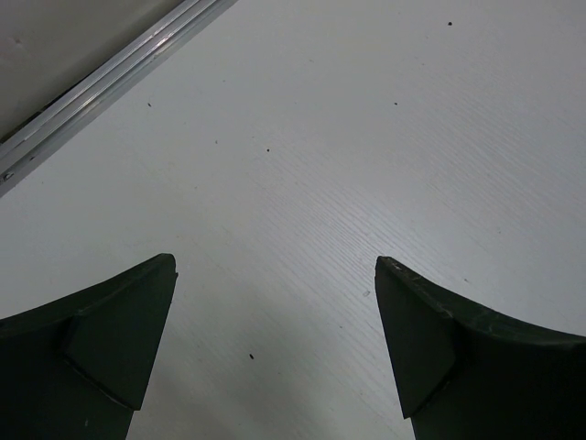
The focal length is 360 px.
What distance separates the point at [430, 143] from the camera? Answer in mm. 292 millimeters
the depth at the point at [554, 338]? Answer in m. 0.063 meters
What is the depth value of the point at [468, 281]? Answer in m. 0.264 meters
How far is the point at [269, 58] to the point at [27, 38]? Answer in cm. 20.2 centimeters
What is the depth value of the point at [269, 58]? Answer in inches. 12.3 inches
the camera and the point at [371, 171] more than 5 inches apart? yes
